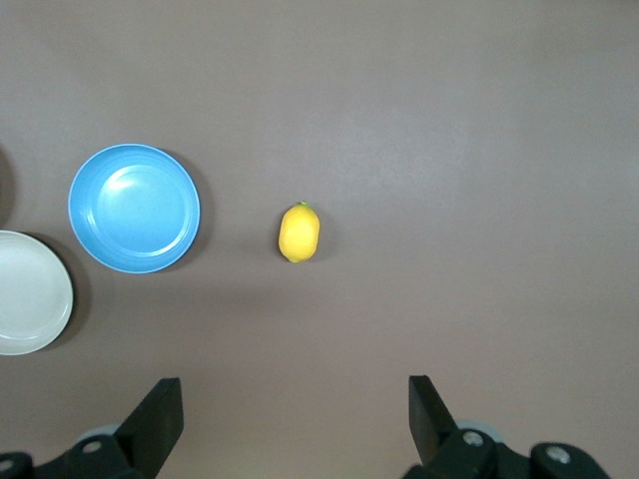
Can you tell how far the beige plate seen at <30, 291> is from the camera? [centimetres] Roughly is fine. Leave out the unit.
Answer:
61
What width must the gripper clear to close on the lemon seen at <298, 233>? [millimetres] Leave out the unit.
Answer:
59
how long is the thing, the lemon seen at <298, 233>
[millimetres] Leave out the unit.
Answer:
91
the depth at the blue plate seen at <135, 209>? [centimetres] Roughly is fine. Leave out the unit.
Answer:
60
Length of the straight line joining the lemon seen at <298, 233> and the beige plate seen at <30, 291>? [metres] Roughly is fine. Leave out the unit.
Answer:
0.44
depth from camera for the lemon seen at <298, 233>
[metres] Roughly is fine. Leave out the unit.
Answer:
0.56
